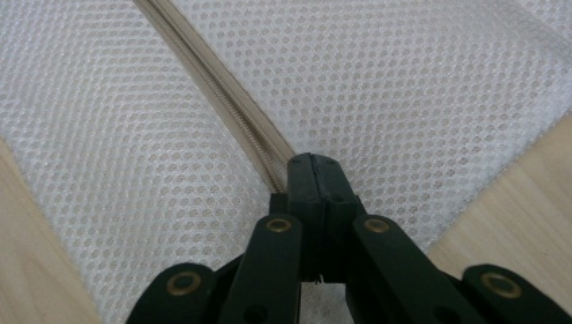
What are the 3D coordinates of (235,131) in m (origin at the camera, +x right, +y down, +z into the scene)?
(-0.017, -0.010, 0.103)

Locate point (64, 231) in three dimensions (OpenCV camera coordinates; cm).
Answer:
(-8.2, 2.6, 10.7)

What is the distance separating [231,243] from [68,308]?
0.071 meters

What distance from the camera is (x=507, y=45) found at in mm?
104

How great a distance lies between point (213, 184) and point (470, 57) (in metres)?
0.100

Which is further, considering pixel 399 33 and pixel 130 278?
pixel 399 33

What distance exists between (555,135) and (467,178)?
46 millimetres

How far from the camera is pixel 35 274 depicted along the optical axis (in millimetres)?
110

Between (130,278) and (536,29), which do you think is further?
(536,29)

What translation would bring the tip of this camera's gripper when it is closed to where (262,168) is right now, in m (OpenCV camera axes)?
(-0.017, -0.004, -0.014)

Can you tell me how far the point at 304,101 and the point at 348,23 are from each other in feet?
0.145

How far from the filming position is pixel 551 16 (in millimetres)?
119

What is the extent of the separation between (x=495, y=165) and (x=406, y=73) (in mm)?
50

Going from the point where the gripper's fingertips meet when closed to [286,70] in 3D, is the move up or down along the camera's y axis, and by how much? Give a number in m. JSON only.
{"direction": "up", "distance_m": 0.044}

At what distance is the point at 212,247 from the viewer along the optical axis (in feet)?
0.307

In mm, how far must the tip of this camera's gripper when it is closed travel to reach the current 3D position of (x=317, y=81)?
39

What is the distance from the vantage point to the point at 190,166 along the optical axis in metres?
0.100

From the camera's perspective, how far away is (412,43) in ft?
0.349

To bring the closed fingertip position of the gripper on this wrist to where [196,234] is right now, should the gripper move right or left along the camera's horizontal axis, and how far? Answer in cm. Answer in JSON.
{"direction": "left", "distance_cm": 3.8}

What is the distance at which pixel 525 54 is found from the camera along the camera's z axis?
105 millimetres

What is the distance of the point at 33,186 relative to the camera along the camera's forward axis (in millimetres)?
114

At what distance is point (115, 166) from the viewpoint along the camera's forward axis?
10.2cm

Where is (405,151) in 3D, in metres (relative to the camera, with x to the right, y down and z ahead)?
(0.040, -0.003, 0.099)

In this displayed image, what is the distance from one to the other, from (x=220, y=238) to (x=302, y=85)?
6.5cm
